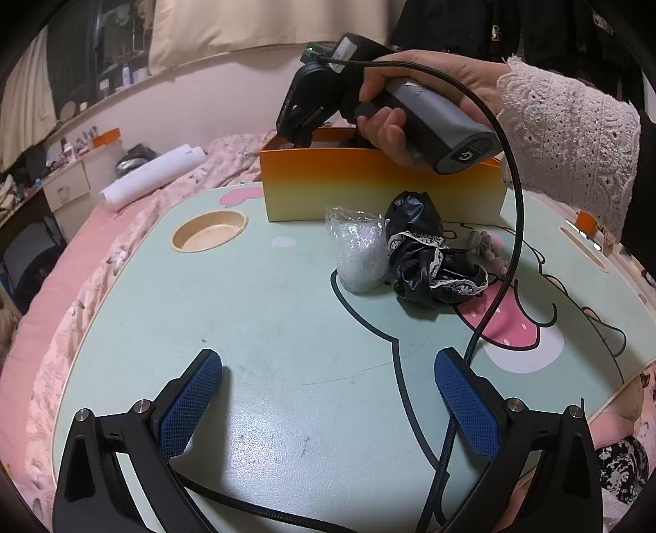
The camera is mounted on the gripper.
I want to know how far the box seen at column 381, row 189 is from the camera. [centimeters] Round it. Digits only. 20
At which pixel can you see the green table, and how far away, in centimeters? column 267, row 327, 13 centimeters
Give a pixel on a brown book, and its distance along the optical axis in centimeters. Not in view.
